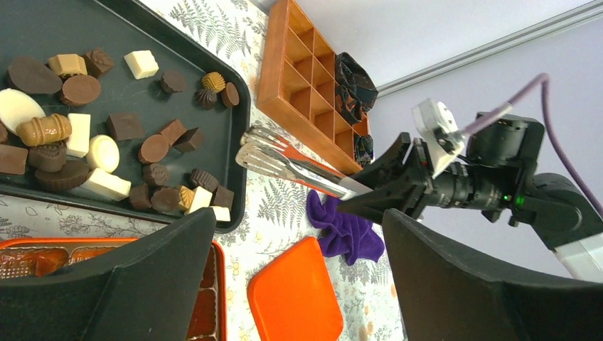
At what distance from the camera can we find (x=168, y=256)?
0.322ft

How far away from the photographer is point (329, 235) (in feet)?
1.89

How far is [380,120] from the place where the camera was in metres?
1.00

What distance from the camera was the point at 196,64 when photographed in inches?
16.46

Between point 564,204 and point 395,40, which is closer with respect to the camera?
point 564,204

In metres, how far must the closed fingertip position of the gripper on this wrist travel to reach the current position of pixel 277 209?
0.35

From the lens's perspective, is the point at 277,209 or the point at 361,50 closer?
the point at 277,209

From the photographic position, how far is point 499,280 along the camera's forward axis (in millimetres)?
63

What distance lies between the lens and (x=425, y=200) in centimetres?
35.5

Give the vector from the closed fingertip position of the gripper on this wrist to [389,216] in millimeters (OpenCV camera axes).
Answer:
(42, 1, -10)

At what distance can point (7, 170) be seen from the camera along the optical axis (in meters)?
0.22

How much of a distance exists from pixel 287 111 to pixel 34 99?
33.0 centimetres

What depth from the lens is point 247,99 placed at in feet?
1.50

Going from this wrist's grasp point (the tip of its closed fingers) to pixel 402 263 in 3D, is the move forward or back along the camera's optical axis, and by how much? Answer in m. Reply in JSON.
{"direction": "back", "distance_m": 0.029}

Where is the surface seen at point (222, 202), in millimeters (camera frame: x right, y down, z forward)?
(-100, 35, 381)

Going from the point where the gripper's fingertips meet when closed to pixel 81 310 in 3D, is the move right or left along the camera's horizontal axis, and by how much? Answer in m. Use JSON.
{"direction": "left", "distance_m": 0.041}

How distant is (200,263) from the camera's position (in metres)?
0.13

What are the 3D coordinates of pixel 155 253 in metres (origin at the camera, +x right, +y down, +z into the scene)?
(-0.043, 0.023, 0.089)

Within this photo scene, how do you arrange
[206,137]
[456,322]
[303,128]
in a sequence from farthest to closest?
[303,128] > [206,137] > [456,322]

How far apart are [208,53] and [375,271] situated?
603mm

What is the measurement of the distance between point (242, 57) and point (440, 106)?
0.33 meters

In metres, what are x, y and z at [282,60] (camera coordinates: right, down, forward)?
(-0.035, -0.192, 0.517)

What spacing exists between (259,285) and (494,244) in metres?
0.66

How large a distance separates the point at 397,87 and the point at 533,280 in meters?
0.99

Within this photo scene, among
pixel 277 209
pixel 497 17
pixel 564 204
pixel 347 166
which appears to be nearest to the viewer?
pixel 564 204

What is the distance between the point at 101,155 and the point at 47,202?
0.204ft

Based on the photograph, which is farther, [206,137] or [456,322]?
[206,137]
